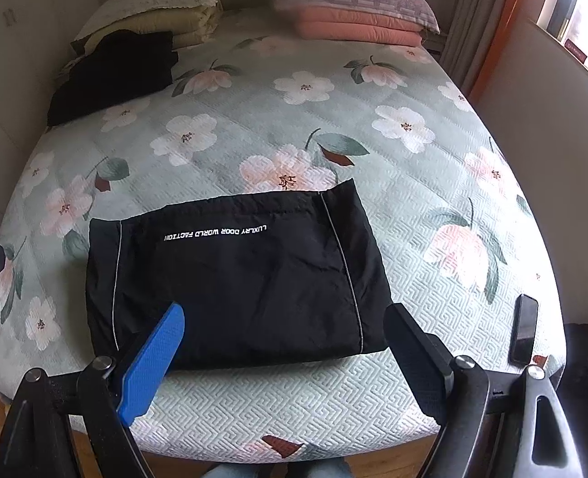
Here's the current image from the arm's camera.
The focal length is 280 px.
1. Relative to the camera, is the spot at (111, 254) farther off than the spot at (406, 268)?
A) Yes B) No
B) No
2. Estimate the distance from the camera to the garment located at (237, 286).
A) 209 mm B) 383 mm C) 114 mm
B) 383 mm
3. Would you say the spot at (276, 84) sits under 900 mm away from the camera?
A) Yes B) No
A) Yes
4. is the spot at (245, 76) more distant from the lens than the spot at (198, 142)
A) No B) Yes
B) Yes
